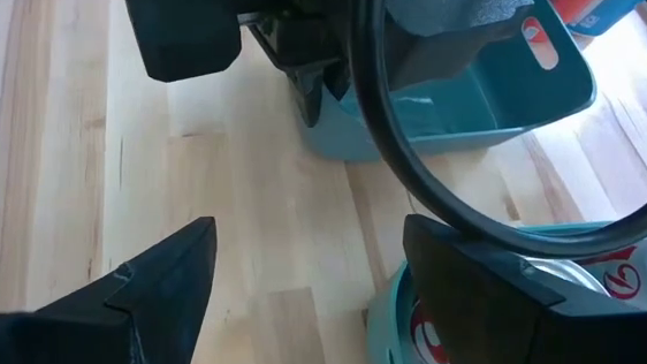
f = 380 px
**Give the horizontal offset in the image from the fingertips to the teal tray at (x=469, y=111). In centimetres, please.**
Best guess: 14.9 cm to the right.

**What is the forward (approach-axis) distance from the jaw tips to the teal tray at (x=469, y=111)? In centimetres, please.**
About 22.9 cm, forward only.

